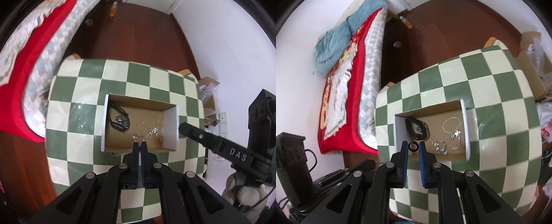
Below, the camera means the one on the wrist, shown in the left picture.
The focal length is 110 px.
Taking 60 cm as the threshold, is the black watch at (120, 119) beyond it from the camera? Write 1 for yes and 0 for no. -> 0
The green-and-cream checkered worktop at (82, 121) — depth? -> around 25.1 cm
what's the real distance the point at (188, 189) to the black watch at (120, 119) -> around 24.1 cm
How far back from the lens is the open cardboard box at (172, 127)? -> around 27.3 cm
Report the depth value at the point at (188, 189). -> around 5.3 cm
